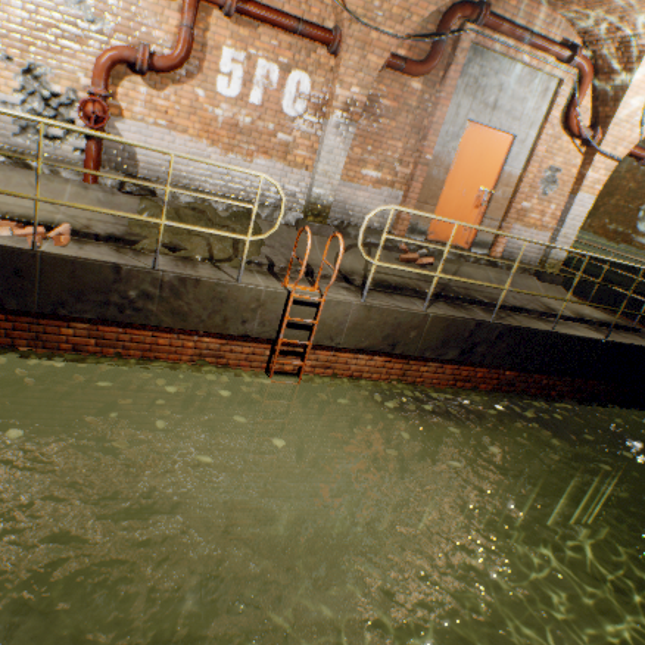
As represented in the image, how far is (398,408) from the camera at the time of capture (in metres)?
7.52

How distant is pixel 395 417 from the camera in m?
7.58

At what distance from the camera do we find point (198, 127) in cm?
694

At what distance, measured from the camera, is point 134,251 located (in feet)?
19.0

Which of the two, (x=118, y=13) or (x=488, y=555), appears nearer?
(x=118, y=13)

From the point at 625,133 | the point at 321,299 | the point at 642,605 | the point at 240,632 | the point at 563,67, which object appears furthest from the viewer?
the point at 642,605

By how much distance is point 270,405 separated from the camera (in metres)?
6.68

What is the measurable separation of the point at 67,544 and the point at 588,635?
916cm

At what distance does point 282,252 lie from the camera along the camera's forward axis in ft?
23.7

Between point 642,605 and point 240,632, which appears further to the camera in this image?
point 642,605

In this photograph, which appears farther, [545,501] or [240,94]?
[545,501]

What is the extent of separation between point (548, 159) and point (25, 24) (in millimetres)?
8749

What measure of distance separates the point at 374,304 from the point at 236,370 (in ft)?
6.86

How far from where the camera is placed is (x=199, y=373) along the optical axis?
587 cm

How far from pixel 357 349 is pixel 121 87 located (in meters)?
4.91

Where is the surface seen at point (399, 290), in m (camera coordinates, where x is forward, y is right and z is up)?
(7.57, 1.20, 0.50)

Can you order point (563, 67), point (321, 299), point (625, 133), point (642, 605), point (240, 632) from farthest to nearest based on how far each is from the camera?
1. point (642, 605)
2. point (625, 133)
3. point (563, 67)
4. point (240, 632)
5. point (321, 299)

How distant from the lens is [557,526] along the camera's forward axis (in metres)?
10.3

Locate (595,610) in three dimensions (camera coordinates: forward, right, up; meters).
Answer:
(9.39, 5.24, -5.57)

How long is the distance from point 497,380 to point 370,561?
12.5ft

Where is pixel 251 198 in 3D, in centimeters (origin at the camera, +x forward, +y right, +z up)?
(763, -118, 202)

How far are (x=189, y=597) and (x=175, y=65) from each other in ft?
24.8

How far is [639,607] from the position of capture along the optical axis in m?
9.85
